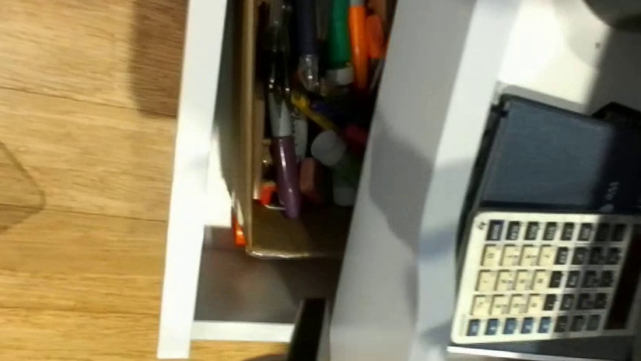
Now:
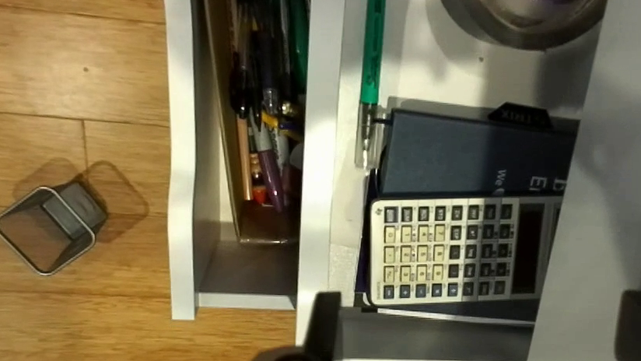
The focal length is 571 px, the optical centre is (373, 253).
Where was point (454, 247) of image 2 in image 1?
[556, 274]
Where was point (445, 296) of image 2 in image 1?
[535, 332]
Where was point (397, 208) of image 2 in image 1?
[503, 223]
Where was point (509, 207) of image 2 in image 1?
[622, 227]
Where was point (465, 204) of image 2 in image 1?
[578, 221]
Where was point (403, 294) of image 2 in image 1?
[489, 330]
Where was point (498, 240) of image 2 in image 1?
[603, 266]
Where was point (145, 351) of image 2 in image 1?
out of view
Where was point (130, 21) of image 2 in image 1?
out of view
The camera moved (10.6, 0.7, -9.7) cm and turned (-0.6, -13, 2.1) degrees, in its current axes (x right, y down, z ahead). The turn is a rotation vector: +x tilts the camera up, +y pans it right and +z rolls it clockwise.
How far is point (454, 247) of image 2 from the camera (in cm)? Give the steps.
Same point in image 1: (556, 274)
Lens distortion: small
With the camera's turn undone = (556, 274) rotated by (0.6, 13, -2.1) degrees = (714, 260)
Shift in x = 714 − 454 = 260 px
Pixels from centre = 714 − 373 = 341 px
Depth = (focal length × move right − pixels from centre × move ahead) / shift = (571 × 10.6 − 341 × (-9.7)) / 260 = (6052.6 − (-3307.7)) / 260 = 9360.3 / 260 = 36.0 cm
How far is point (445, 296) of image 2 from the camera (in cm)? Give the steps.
Same point in image 1: (535, 332)
Lens distortion: small
With the camera's turn undone = (535, 332) rotated by (0.6, 13, -2.1) degrees = (690, 324)
Shift in x = 690 − 445 = 245 px
Pixels from centre = 690 − 373 = 317 px
Depth = (focal length × move right − pixels from centre × move ahead) / shift = (571 × 10.6 − 317 × (-9.7)) / 245 = (6052.6 − (-3074.9)) / 245 = 9127.5 / 245 = 37.3 cm
